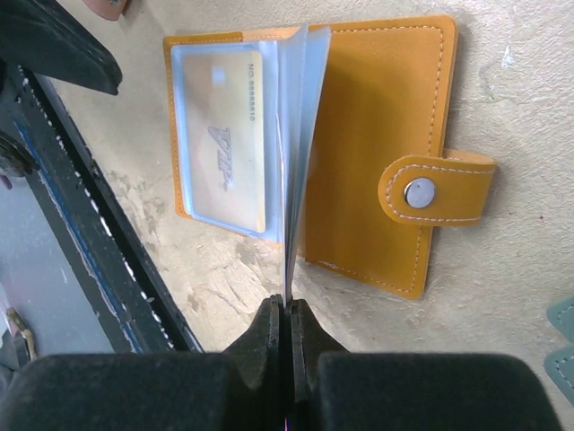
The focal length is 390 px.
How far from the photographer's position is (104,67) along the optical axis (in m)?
0.15

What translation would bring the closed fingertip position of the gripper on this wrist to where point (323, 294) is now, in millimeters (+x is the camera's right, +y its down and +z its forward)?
(19, 2, 50)

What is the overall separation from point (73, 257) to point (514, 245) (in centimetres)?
40.0

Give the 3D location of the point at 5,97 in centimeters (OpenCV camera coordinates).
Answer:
(-29.9, -12.5, 41.4)

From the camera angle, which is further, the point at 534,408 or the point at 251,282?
the point at 251,282

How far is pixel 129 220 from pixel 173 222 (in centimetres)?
6.5

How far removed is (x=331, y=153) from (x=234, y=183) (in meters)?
0.06

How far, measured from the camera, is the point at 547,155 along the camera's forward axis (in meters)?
0.12

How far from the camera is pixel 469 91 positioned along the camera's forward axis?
12.8cm

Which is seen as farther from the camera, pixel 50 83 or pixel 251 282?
pixel 50 83

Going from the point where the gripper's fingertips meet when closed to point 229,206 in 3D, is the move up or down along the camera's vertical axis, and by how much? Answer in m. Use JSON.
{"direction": "up", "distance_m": 0.042}

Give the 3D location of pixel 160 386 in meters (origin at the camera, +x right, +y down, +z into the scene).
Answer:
(-0.011, 0.014, 0.032)

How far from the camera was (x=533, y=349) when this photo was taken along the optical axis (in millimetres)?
136

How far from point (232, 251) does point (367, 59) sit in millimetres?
137

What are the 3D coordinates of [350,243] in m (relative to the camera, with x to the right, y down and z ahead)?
(0.028, 0.012, 0.171)

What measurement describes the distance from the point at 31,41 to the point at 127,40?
4.10 inches

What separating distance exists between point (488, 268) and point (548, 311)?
0.02 m

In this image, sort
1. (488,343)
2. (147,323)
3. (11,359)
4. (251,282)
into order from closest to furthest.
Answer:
(488,343)
(251,282)
(147,323)
(11,359)

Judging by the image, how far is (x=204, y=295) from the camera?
0.27m

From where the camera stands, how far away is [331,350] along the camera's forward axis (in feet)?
0.29

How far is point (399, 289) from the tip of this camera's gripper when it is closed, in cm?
5.0

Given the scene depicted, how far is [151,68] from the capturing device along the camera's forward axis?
0.24 meters

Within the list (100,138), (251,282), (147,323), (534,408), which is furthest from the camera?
(147,323)

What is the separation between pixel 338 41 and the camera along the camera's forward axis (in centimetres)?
14.8

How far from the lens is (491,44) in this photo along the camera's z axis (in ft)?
0.40

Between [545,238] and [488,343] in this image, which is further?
[488,343]

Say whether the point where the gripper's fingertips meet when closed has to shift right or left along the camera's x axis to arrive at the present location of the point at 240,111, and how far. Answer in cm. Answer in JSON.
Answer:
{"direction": "left", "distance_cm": 2.1}
